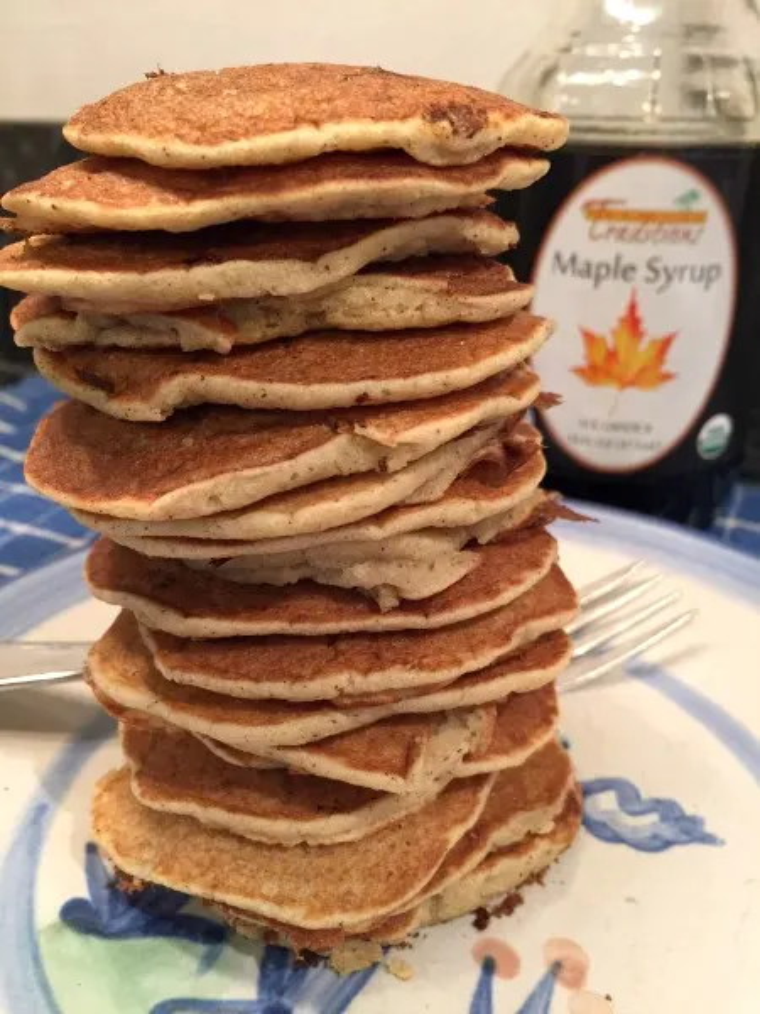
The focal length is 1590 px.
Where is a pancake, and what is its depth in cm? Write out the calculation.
Pixel: (289, 313)
Edges: (16, 333), (527, 288)
Size in pixels = √((527 - 16)² + (333 - 288)²) = 513 px
True size ≈ 9.5 cm
Depth = focal length × true size / size in pixels = 1590 × 9.5 / 513 = 29.4 cm
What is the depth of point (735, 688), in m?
0.393
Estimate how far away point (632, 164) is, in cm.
44.1
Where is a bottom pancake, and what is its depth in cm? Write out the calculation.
Pixel: (426, 915)
Edges: (129, 888), (575, 837)
Size in pixels = √((575 - 129)² + (888 - 837)²) = 449 px
True size ≈ 9.3 cm
Depth = focal length × true size / size in pixels = 1590 × 9.3 / 449 = 32.9 cm
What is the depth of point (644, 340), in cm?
46.7
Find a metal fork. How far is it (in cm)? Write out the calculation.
Pixel: (620, 622)
Edges: (558, 680), (662, 583)
Size in pixels = √((662 - 558)² + (680 - 583)²) = 142 px
True size ≈ 3.7 cm
Depth = focal length × true size / size in pixels = 1590 × 3.7 / 142 = 41.4 cm
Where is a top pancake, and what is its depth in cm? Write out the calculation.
Pixel: (304, 117)
Edges: (65, 127), (564, 120)
Size in pixels = √((564 - 65)² + (127 - 120)²) = 499 px
True size ≈ 8.9 cm
Depth = focal length × true size / size in pixels = 1590 × 8.9 / 499 = 28.4 cm
